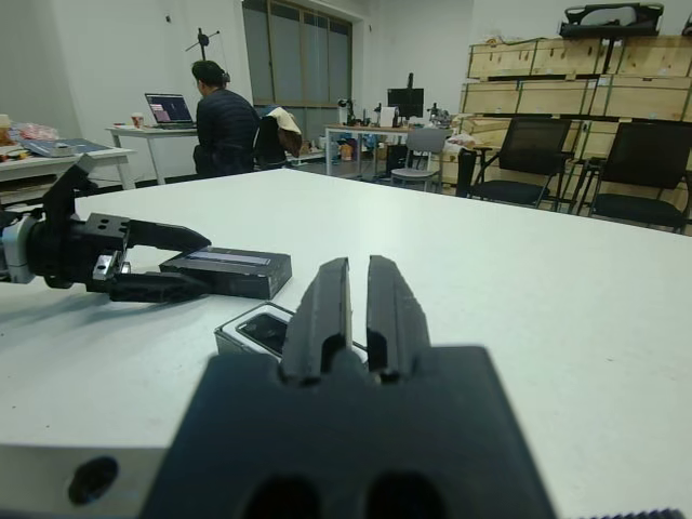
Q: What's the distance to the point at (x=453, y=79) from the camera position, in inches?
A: 156.5
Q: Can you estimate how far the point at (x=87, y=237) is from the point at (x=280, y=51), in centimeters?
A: 505.4
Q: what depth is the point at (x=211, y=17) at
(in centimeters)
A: 343.7
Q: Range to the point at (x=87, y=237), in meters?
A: 0.260
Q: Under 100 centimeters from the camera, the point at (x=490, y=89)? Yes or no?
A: no
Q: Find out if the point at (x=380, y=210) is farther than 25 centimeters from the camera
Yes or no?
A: yes
